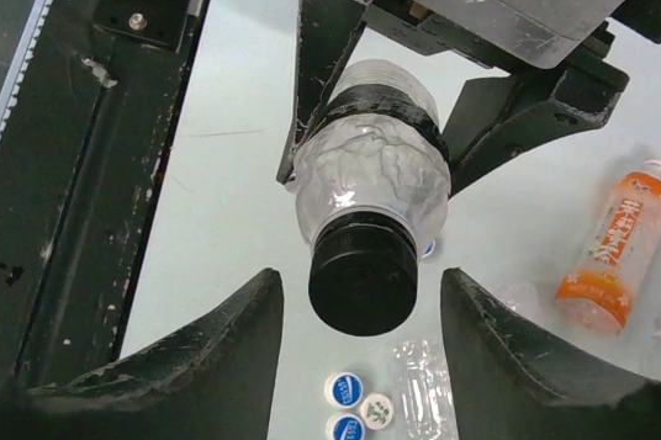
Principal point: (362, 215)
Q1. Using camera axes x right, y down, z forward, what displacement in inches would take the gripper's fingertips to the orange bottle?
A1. (8.5, 2.4, 13.3)

